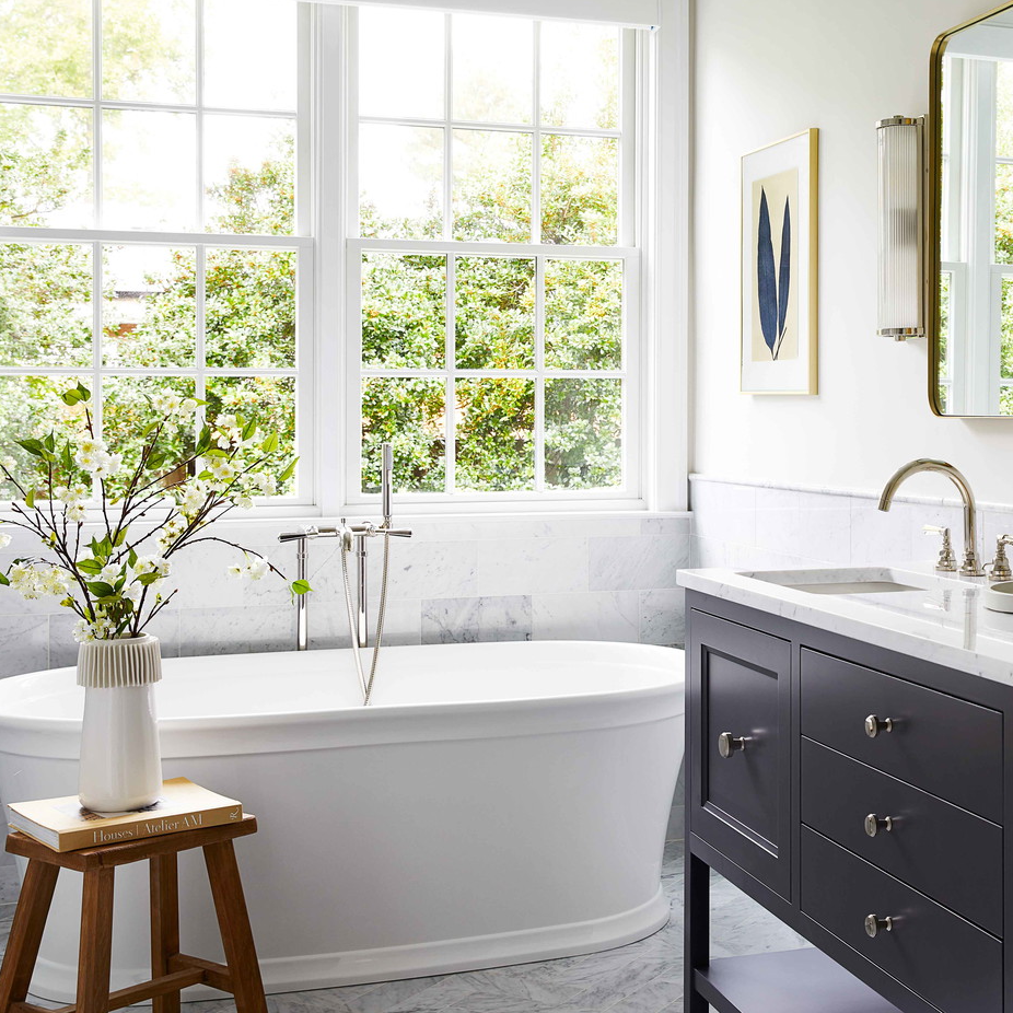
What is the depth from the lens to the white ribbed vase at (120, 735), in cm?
242.2
